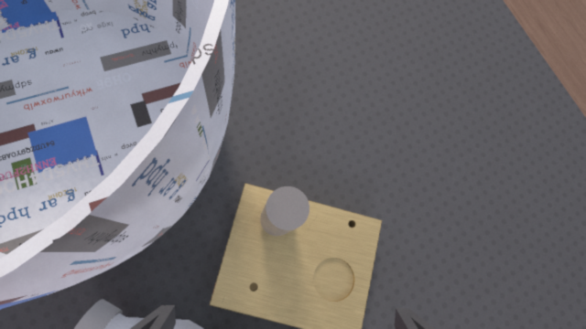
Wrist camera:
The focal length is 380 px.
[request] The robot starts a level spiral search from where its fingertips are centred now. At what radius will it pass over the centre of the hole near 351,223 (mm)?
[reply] 71
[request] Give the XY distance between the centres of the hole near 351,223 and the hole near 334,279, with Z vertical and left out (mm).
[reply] 38
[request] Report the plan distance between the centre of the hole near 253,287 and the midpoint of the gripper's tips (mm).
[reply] 6
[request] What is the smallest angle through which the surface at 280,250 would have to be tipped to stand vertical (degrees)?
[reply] 90
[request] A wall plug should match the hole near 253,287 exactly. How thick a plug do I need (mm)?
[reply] 5
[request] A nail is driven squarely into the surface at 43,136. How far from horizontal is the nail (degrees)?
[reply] 90
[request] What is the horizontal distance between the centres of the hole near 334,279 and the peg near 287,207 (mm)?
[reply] 54
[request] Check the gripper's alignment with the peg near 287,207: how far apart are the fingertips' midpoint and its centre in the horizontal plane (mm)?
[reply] 41
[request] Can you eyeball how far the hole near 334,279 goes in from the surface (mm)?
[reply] 3
